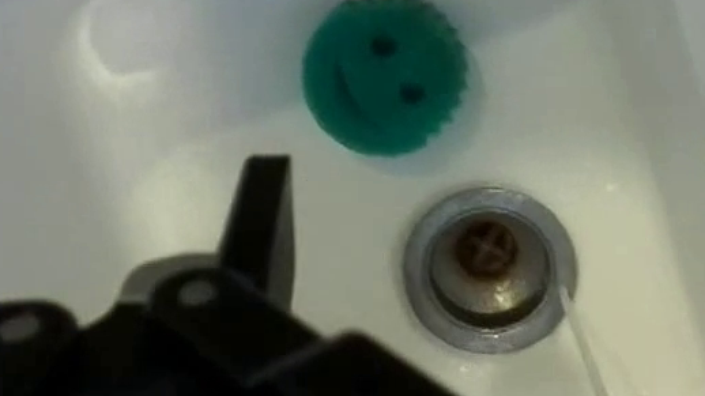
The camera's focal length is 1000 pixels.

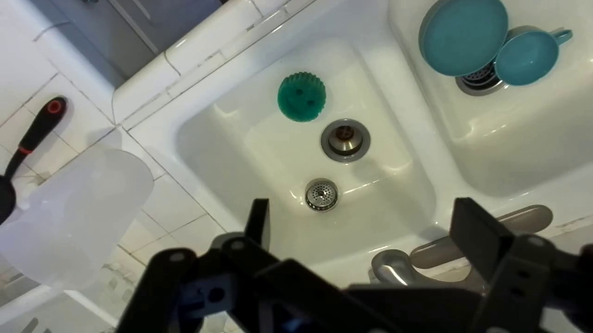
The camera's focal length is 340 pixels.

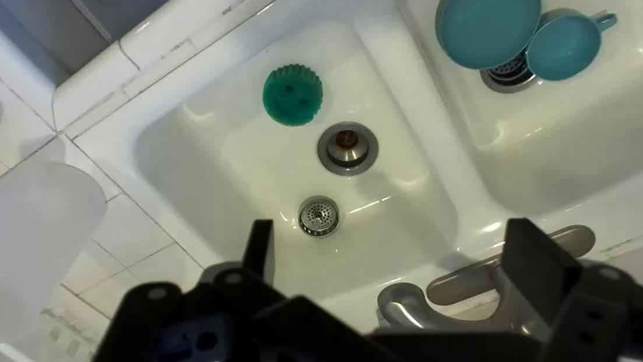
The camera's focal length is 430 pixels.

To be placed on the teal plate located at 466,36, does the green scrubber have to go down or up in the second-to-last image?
Up

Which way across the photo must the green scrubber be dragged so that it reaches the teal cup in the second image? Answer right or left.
Right

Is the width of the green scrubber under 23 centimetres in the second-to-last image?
Yes

